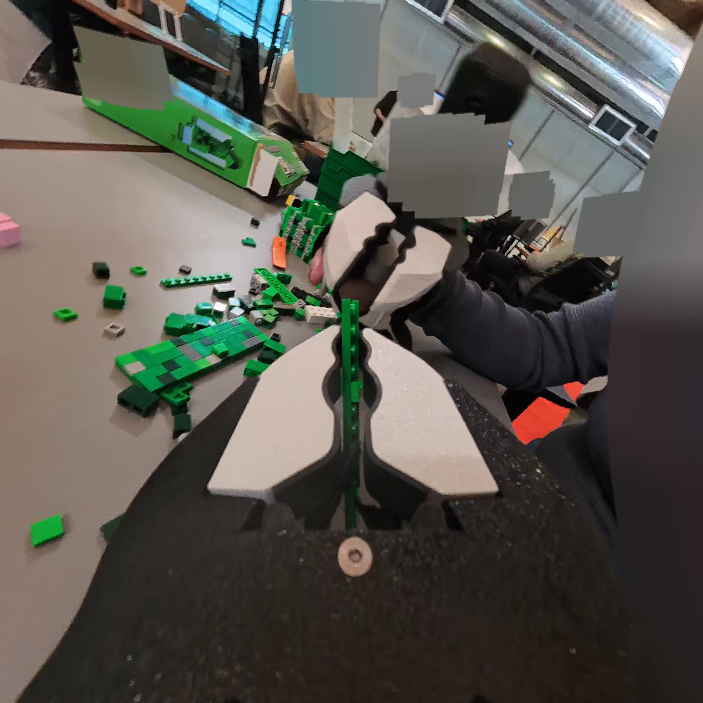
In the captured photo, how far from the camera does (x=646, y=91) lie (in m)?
3.652

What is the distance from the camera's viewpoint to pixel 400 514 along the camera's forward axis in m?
0.074

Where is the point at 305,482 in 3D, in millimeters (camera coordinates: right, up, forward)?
(-10, -30, 67)

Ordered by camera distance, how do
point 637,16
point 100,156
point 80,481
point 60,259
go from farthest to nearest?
1. point 637,16
2. point 100,156
3. point 60,259
4. point 80,481

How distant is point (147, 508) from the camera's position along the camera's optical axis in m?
0.060

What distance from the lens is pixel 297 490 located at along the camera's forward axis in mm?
66

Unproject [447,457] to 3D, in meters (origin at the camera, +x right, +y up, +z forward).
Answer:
(0.023, -0.025, 0.071)

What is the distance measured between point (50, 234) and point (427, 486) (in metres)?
0.320

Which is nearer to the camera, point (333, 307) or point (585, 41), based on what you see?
point (333, 307)

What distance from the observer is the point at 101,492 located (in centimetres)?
12.8

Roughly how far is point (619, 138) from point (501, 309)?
6840mm

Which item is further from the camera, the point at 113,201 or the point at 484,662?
the point at 113,201

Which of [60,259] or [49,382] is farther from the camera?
[60,259]

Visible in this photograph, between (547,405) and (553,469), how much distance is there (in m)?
1.564

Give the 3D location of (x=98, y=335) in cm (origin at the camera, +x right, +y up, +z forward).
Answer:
(-15.6, 1.0, 18.2)

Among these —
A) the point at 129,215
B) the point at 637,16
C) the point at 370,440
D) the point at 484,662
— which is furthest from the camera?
the point at 637,16

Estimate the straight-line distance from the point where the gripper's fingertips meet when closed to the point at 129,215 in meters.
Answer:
0.299

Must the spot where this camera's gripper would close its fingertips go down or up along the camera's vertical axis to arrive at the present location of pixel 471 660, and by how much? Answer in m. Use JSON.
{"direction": "down", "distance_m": 0.050}

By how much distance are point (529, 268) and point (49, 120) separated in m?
2.741

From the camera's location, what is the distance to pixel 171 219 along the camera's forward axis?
327 mm

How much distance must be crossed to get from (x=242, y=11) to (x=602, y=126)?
18.850ft

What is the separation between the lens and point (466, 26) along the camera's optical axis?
4.557m

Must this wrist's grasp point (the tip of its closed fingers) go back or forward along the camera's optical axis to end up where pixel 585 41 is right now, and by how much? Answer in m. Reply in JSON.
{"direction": "forward", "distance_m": 3.426}

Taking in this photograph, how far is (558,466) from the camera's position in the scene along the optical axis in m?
0.344

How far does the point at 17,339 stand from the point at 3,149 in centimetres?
27.0

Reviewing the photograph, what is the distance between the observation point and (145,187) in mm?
354

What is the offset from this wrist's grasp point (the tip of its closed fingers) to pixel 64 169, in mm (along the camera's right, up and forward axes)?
(-295, 178, 160)
